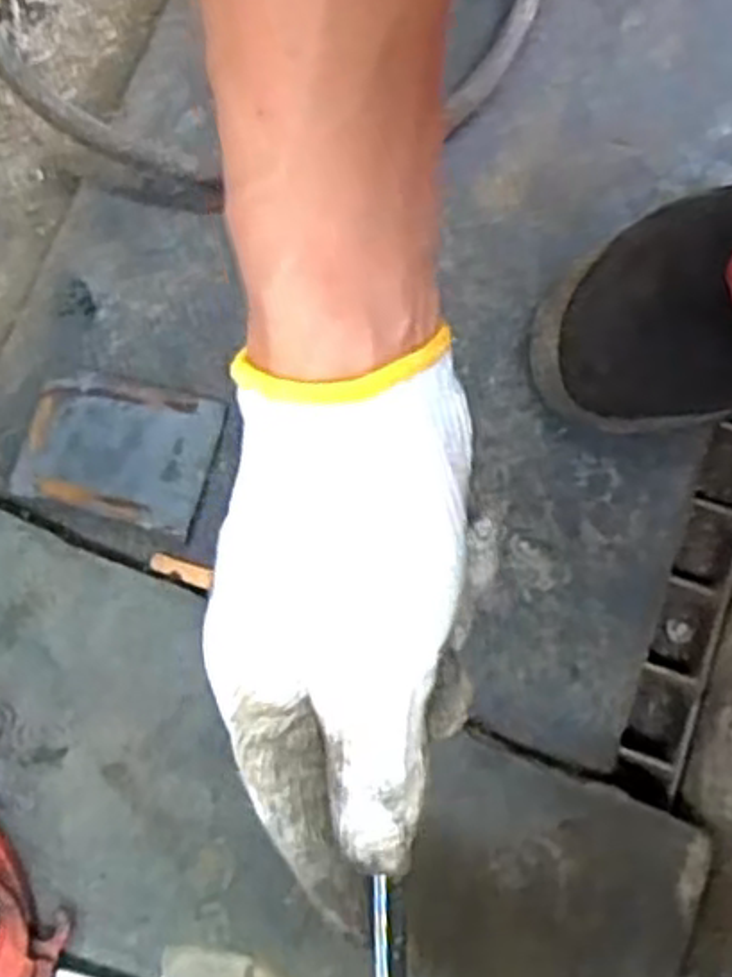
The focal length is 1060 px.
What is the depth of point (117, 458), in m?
0.537
